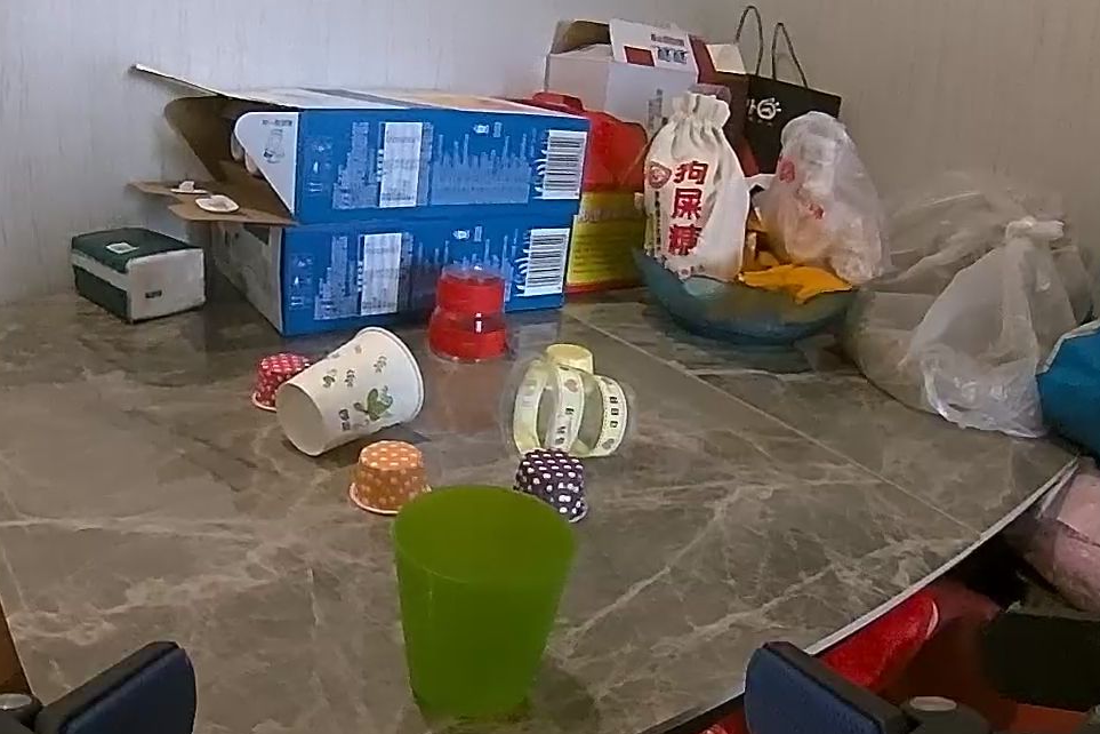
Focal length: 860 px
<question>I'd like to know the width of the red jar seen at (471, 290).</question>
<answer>5.7 cm</answer>
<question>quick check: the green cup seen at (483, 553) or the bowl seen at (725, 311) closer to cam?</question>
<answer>the green cup</answer>
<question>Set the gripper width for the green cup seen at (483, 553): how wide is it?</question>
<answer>6.0 cm</answer>
